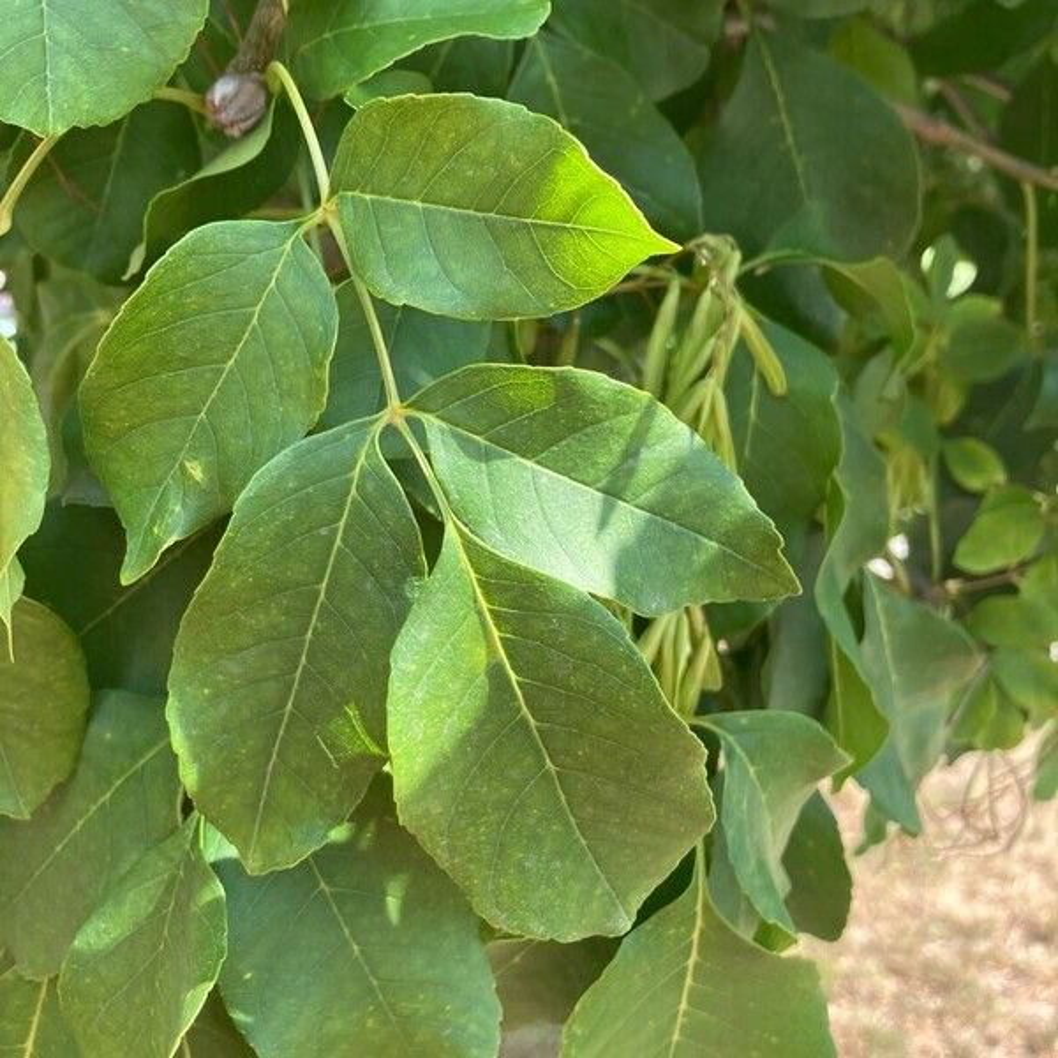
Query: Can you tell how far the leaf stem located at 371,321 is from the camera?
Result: 30.6 cm
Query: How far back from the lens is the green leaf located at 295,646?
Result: 28.9 cm
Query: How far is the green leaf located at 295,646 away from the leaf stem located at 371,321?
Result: 4.9 cm
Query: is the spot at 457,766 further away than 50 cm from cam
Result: no
